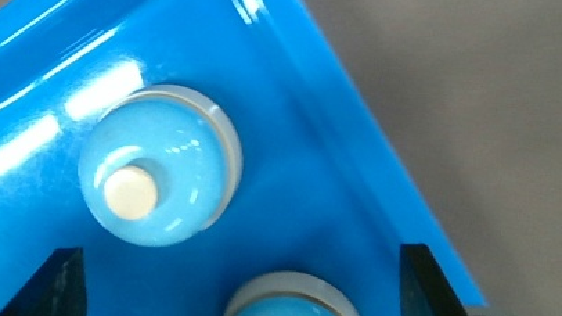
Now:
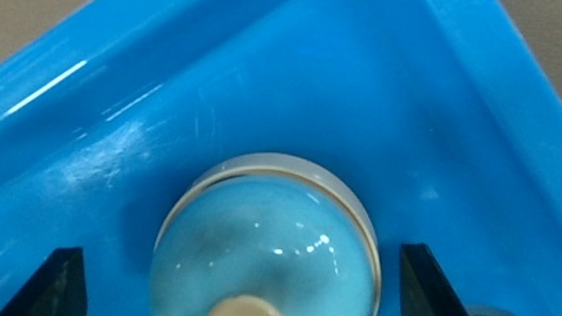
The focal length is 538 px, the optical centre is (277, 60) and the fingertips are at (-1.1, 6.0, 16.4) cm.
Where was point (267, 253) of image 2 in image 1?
[152, 146]
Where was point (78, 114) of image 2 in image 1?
[42, 52]
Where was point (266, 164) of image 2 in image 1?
[167, 91]
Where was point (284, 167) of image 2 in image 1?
[178, 95]
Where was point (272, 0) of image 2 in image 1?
out of view
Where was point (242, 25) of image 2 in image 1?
out of view
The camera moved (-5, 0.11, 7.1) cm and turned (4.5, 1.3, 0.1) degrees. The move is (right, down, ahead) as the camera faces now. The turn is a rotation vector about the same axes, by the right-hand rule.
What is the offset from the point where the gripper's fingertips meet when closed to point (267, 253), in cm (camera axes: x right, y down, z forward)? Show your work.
In image 1: (152, 146)
Lens distortion: small
Without the rotation = (152, 146) rotated by (-4.5, -1.3, -0.1) degrees = (137, 191)
Disparity in x = 137 - 267 = -130 px
Pixels from centre = 137 - 277 = -140 px
Depth = (focal length * move right - pixels from centre * move ahead) / disparity = (538 * (-5) - (-140) * 7.1) / (-130) = (-2690 - (-994)) / (-130) = -1696 / (-130) = 13.0 cm
Right of the camera = (x - centre x) * depth / focal length = (267 - 277) * 13.0 / 538 = -0.2 cm
Down from the camera = (y - centre y) * depth / focal length = (253 - 60) * 13.0 / 538 = 4.7 cm
From the fingertips = (right, down, depth) - fingertips = (-0.2, 4.7, 13.0) - (-1.1, 6.0, 16.4) = (0.9, -1.3, -3.4) cm
If I closed now, would that point be between the fingertips? maybe
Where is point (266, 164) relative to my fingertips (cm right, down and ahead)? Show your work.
In image 1: (167, 91)
Lens distortion: small
Without the rotation = (167, 91) rotated by (-4.5, -1.3, -0.1) degrees = (153, 134)
Disparity in x = 153 - 266 = -113 px
Pixels from centre = 153 - 277 = -124 px
Depth = (focal length * move right - pixels from centre * move ahead) / disparity = (538 * (-5) - (-124) * 7.1) / (-113) = (-2690 - (-880.4)) / (-113) = -1809.6 / (-113) = 16.0 cm
Right of the camera = (x - centre x) * depth / focal length = (266 - 277) * 16.0 / 538 = -0.3 cm
Down from the camera = (y - centre y) * depth / focal length = (164 - 60) * 16.0 / 538 = 3.1 cm
From the fingertips = (right, down, depth) - fingertips = (-0.3, 3.1, 16.0) - (-1.1, 6.0, 16.4) = (0.8, -2.9, -0.4) cm
If I closed now, would that point be between the fingertips? no
